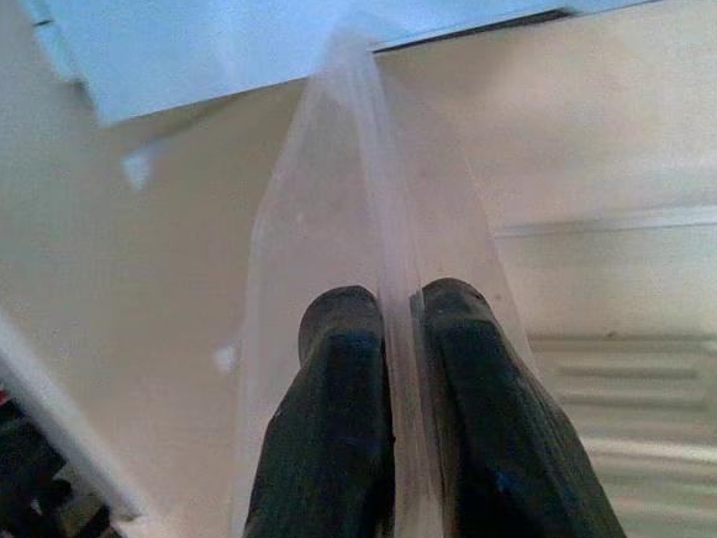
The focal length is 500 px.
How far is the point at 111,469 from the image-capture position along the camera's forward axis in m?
0.260

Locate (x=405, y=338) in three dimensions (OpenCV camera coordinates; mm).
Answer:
(8, 11, 80)

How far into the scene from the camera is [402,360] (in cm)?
7.7

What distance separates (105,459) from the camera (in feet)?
0.845

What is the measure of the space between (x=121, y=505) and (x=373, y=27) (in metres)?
0.269

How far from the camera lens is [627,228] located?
382 mm

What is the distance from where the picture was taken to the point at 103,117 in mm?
194

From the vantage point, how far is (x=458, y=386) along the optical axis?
6.5cm

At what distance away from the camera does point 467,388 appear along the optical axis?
0.065 meters

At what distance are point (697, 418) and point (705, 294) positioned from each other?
9.8 cm

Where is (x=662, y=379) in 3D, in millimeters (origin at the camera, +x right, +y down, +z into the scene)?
(254, 93, 414)

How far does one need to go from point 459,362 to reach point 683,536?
0.387 meters

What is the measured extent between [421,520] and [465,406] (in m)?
0.020

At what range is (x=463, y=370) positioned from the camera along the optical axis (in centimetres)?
6.7

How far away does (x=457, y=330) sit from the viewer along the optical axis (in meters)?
0.074

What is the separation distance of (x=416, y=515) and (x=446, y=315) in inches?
1.16

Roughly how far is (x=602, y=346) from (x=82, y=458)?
1.303ft

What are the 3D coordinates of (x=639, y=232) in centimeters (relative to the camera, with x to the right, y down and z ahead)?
(21.7, -2.8, 38.2)
